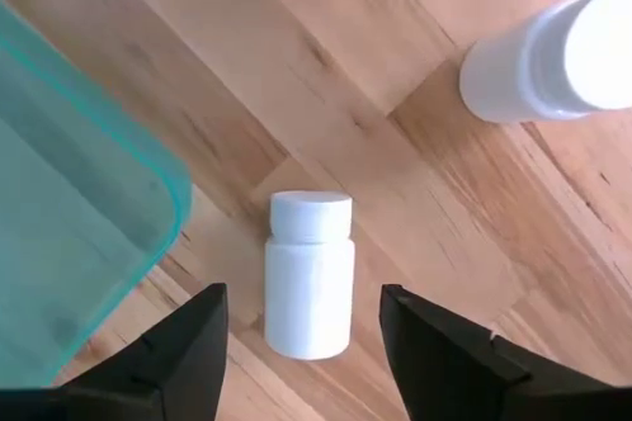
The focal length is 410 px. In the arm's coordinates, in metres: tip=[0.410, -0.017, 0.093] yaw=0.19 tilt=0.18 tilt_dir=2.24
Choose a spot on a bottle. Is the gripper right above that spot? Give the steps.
Bottle: at (310, 246)
Where the gripper would land: (310, 242)
Offset right in the picture ≈ 0.000 m
Offset up in the picture ≈ -0.002 m
Picture right, in the arm's axes = (cos(yaw), sin(yaw)) = (cos(0.19), sin(0.19)) = (0.982, 0.189)
Picture up, in the arm's axes = (-sin(yaw), cos(yaw)) = (-0.189, 0.982)
Move = offset right × picture right + offset up × picture up = 0.000 × (0.982, 0.189) + (-0.002) × (-0.189, 0.982) = (0.000, -0.002) m
New position = tip + move = (0.410, -0.017) + (0.000, -0.002) = (0.410, -0.019) m
Length of the move = √(0.000² + (-0.002)²) = 0.002 m
Lined up (within 0.02 m)? 0.002 < 0.02, so yes
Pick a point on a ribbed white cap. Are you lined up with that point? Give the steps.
Ribbed white cap: at (310, 214)
Where the gripper would land: (310, 242)
Offset right in the picture ≈ -0.001 m
Offset up in the picture ≈ 0.011 m
Picture right, in the arm's axes = (cos(yaw), sin(yaw)) = (cos(0.19), sin(0.19)) = (0.982, 0.189)
Picture up, in the arm's axes = (-sin(yaw), cos(yaw)) = (-0.189, 0.982)
Move = offset right × picture right + offset up × picture up = -0.001 × (0.982, 0.189) + 0.011 × (-0.189, 0.982) = (-0.003, 0.011) m
New position = tip + move = (0.410, -0.017) + (-0.003, 0.011) = (0.407, -0.006) m
Length of the move = √((-0.003)² + 0.011²) = 0.011 m
Lined up (within 0.02 m)? 0.011 < 0.02, so yes
